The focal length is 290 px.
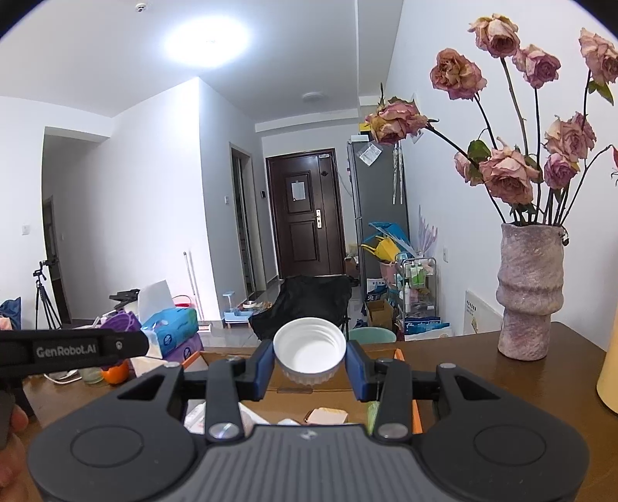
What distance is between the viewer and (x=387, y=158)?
8.981ft

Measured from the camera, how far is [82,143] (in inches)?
105.56

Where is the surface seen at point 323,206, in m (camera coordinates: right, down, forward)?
(0.222, -1.189, 4.630)

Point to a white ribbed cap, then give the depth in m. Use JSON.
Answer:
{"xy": [309, 350], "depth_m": 0.147}

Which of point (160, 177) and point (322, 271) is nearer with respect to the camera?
point (160, 177)

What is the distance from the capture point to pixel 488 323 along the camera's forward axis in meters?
1.06

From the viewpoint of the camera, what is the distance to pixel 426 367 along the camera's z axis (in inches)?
18.02

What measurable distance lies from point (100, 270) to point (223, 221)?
6.006 feet

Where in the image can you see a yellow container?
(610, 371)

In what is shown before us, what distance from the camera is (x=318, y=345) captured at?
14.9 cm

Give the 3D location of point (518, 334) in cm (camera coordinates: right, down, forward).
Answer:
(36.9, 9.8, 40.4)

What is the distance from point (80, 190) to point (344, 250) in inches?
164.83

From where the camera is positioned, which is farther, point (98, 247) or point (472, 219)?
point (98, 247)

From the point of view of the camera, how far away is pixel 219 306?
2.89 meters

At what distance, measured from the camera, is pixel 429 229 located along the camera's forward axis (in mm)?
2018

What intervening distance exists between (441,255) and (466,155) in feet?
5.22

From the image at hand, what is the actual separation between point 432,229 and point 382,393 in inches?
83.56

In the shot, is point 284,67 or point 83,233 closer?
point 284,67

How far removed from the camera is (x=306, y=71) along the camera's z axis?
264.2cm
